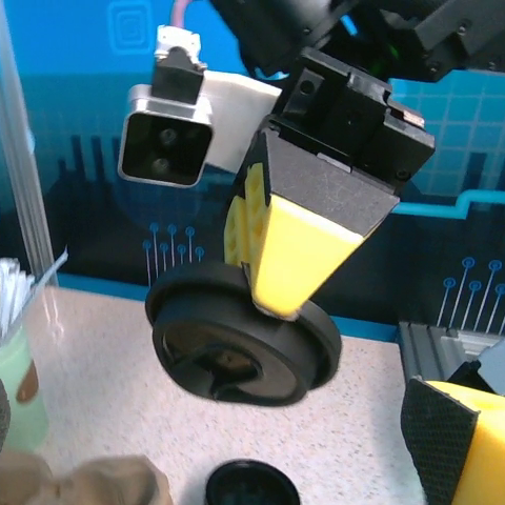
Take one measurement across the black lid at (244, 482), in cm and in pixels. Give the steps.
Real span ≈ 8.3 cm
Edges: (207, 482), (291, 482)
Apparent span = 291 − 207 = 84 px
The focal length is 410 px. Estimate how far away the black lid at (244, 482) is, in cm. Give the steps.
Distance from the camera = focal length × real span / apparent span = 410 × 8.3 / 84 = 40.5 cm
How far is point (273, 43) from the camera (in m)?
0.23
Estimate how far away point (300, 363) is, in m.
0.15
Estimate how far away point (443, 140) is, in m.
0.58
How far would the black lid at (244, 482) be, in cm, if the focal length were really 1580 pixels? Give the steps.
Distance from the camera = focal length × real span / apparent span = 1580 × 8.3 / 84 = 156.1 cm
